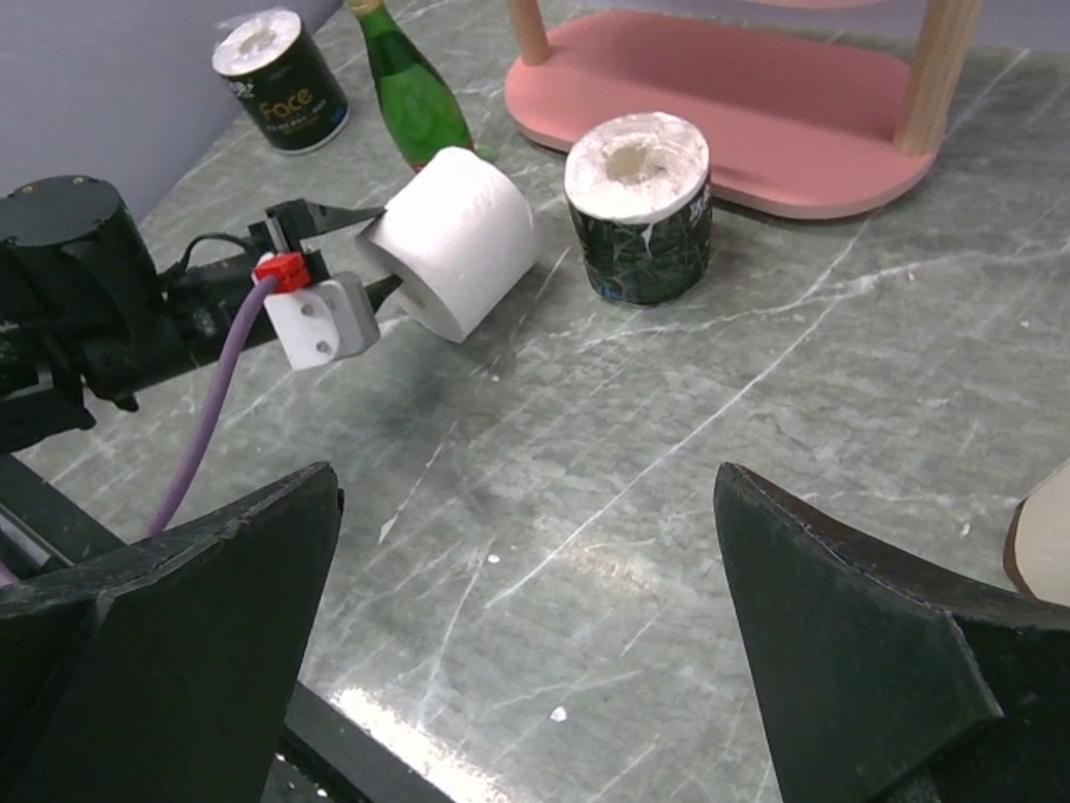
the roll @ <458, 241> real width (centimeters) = 12.6
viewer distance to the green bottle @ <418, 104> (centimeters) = 55.7
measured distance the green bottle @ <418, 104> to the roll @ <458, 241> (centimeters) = 17.3
